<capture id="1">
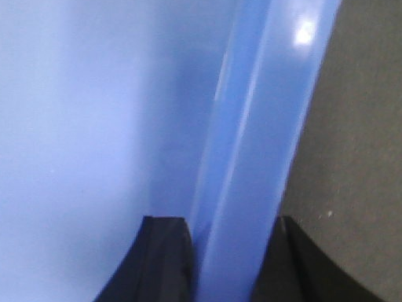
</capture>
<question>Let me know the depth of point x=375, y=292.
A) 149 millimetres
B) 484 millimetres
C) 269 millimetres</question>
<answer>C</answer>
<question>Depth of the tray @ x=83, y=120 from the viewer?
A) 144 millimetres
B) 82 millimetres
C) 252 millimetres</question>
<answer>A</answer>
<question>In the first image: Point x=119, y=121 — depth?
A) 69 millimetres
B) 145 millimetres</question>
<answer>B</answer>
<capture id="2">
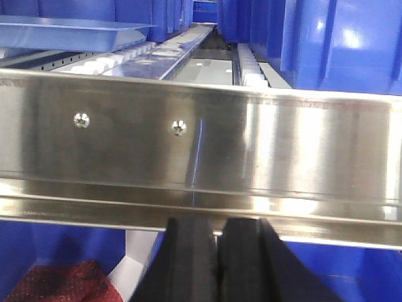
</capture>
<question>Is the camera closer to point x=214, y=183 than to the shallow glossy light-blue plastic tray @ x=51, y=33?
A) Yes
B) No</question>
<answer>A</answer>
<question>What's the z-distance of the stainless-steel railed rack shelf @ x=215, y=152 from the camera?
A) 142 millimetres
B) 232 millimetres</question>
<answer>B</answer>
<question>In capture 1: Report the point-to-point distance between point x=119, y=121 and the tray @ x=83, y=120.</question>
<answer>13 millimetres</answer>
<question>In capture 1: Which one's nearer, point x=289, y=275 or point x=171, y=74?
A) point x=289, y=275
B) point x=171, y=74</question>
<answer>A</answer>
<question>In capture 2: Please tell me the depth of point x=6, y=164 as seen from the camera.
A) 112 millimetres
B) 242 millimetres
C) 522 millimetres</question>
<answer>B</answer>
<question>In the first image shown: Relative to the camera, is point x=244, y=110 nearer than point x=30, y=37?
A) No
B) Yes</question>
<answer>B</answer>
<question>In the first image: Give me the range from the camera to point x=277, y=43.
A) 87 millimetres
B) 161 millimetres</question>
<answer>A</answer>
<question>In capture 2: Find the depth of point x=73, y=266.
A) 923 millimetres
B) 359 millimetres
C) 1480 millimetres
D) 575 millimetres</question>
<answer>A</answer>
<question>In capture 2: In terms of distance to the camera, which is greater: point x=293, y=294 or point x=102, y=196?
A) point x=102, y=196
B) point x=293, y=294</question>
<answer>A</answer>
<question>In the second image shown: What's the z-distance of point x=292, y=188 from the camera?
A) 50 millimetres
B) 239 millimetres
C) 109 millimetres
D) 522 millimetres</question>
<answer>B</answer>
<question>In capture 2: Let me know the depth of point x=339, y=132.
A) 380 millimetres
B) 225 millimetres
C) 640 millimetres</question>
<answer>B</answer>
